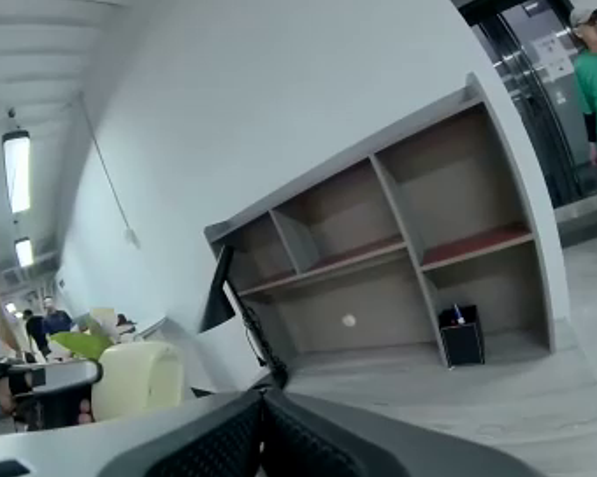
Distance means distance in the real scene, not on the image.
Estimate the distance that separates point column 352, row 234 and point column 441, row 46. Round it.
Answer:
The Euclidean distance from point column 352, row 234 to point column 441, row 46 measures 55 cm.
i need the depth for point column 229, row 113
Round it.
Answer:
Along the camera's viewing axis, point column 229, row 113 is 92 cm out.
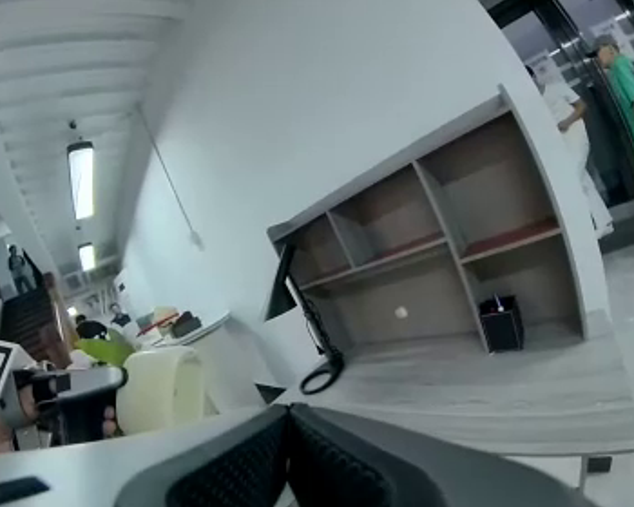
Estimate the distance that separates point column 531, row 250 and point column 308, row 151. Round it.
Answer:
The Euclidean distance from point column 531, row 250 to point column 308, row 151 measures 81 cm.
i need the depth for point column 339, row 442
Round it.
Answer:
Along the camera's viewing axis, point column 339, row 442 is 8 cm out.
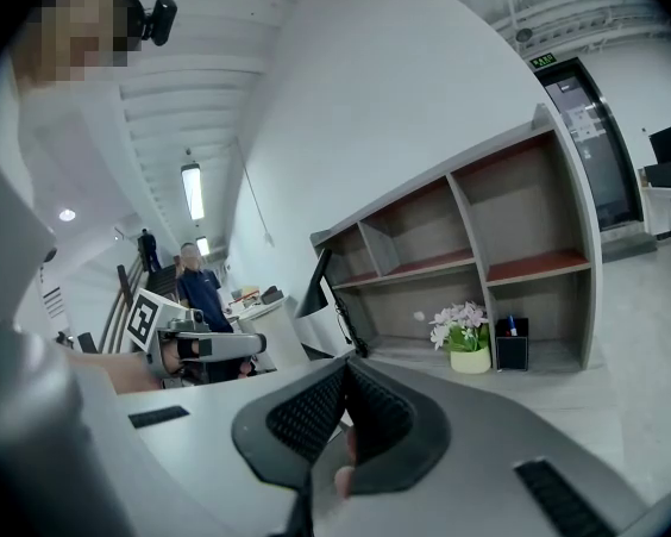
Estimate the distance that separates point column 284, row 270 and point column 465, row 224. Round it.
Answer:
The Euclidean distance from point column 284, row 270 to point column 465, row 224 measures 153 cm.
i need the depth for point column 205, row 188
Round it.
Answer:
Along the camera's viewing axis, point column 205, row 188 is 235 cm out.
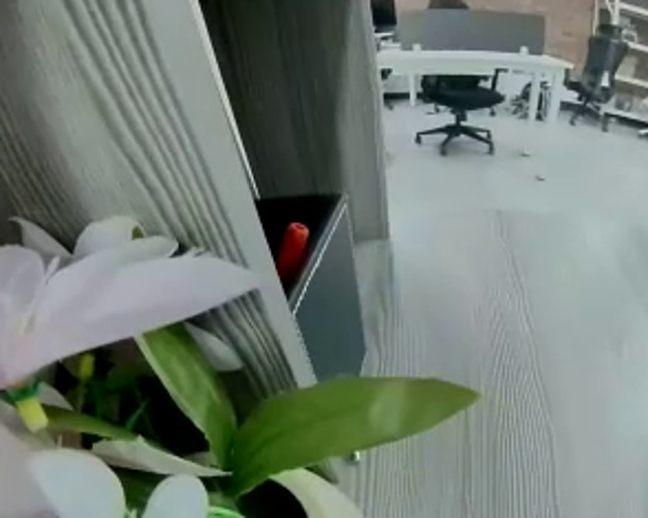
Estimate the distance that separates point column 523, row 397 and point column 477, row 419. Round it.
Answer:
The Euclidean distance from point column 523, row 397 to point column 477, row 419 measures 4 cm.
i need the depth for point column 371, row 71
Round it.
Answer:
Along the camera's viewing axis, point column 371, row 71 is 27 cm out.
